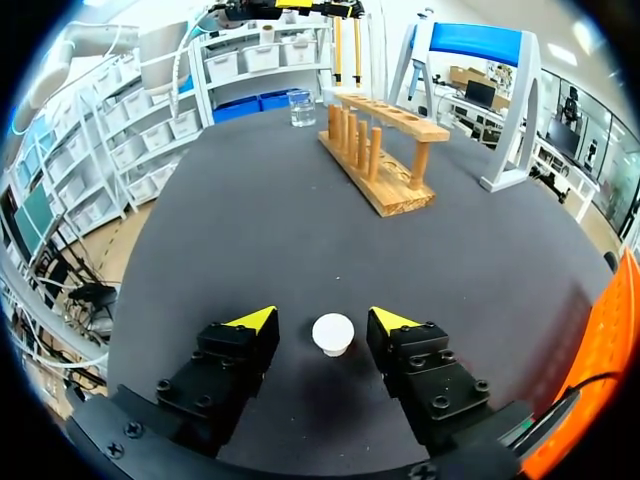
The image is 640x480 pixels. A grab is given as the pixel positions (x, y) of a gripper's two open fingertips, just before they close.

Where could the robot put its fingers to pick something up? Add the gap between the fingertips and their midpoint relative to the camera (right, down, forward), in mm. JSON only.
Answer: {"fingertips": [[297, 343], [368, 336]], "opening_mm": 43, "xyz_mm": [5, 64, 115]}

